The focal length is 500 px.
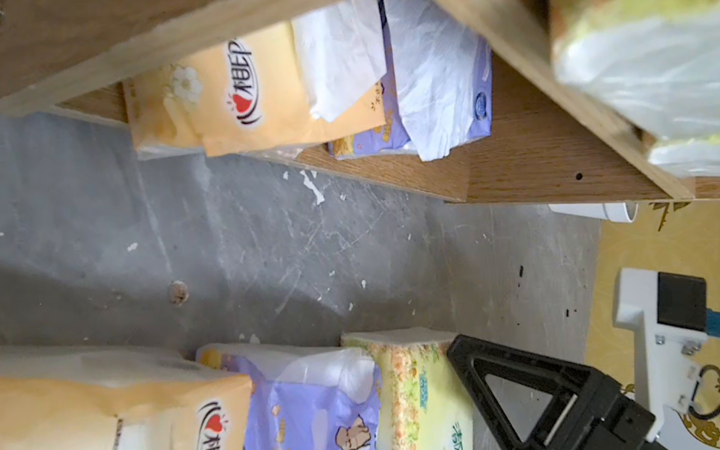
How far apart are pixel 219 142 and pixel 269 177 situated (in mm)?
101

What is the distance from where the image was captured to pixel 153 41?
9.9 cm

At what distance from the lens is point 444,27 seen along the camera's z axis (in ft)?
0.691

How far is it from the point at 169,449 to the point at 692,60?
0.167 metres

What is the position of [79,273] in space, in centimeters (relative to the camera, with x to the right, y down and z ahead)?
(-10.6, 1.7, 18.9)

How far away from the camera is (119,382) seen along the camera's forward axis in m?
0.157

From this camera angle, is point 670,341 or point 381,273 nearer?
point 670,341

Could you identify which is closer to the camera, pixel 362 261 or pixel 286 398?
pixel 286 398

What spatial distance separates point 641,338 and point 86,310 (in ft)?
0.933

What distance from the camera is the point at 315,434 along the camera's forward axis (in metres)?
0.218

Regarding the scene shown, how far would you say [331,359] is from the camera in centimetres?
23.7

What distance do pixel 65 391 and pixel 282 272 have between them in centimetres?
13.5

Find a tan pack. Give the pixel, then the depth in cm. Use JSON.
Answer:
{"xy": [219, 96], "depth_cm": 15.8}

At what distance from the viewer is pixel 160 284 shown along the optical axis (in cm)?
21.6

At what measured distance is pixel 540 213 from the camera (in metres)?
0.587

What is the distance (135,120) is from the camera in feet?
0.575

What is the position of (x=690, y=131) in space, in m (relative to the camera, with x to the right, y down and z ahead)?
(0.086, -0.023, 0.128)

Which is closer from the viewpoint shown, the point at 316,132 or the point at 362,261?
the point at 316,132
